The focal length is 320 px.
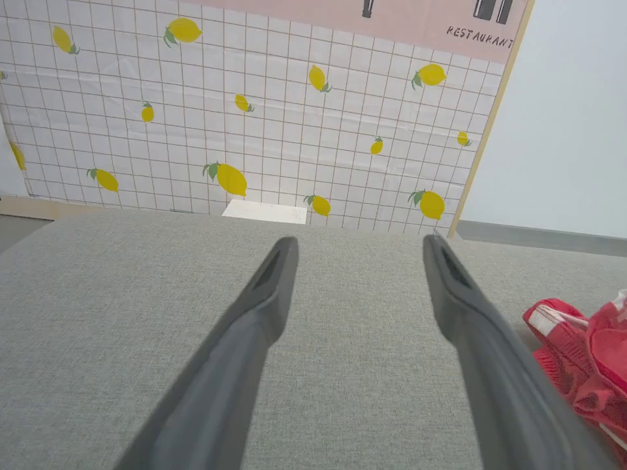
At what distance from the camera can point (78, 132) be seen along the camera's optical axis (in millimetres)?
891

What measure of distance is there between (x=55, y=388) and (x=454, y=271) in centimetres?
26.4

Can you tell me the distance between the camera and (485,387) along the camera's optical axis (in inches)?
3.03

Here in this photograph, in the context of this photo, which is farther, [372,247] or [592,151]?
[592,151]

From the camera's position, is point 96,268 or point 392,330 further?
point 96,268

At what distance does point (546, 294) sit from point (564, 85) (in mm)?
953

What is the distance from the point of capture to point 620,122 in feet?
3.198

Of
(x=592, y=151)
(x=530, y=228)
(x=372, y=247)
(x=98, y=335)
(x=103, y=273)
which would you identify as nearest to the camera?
(x=98, y=335)

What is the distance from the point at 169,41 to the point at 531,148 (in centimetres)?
113.4

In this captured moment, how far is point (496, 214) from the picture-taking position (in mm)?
1170

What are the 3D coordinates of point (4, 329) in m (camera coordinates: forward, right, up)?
(0.266, -0.241, -0.074)

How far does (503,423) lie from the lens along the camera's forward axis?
0.066m

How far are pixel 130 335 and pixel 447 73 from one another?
859 mm

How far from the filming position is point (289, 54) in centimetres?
77.4

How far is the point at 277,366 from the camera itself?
0.248 meters

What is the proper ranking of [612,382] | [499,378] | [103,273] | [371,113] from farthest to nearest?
[371,113]
[103,273]
[612,382]
[499,378]

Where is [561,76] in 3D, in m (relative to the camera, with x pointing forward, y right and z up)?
(0.911, 0.778, 0.503)

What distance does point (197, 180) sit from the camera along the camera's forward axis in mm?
954

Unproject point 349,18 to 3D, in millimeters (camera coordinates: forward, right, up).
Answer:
(729, 81, 510)

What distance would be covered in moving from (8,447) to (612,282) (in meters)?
0.617

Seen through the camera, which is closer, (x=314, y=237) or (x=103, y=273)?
(x=103, y=273)

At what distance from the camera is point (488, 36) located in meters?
0.731

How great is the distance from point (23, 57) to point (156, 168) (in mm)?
386
